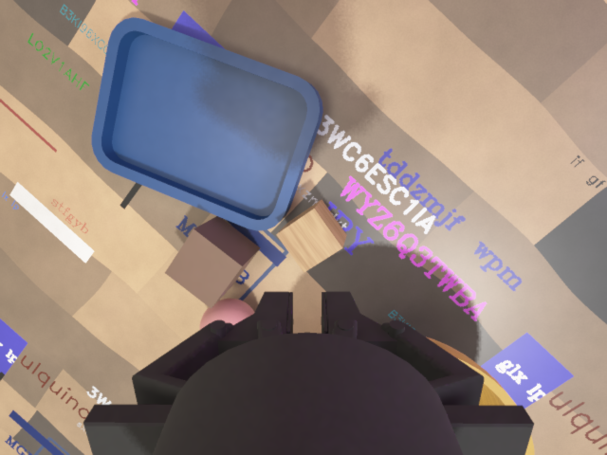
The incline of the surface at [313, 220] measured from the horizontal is 0°.
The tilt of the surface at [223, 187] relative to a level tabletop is 0°.
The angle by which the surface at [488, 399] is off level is 66°.
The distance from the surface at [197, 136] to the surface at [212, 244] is 3 inches.
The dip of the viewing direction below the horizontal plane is 72°.
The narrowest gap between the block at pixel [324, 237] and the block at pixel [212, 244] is 1 inch.
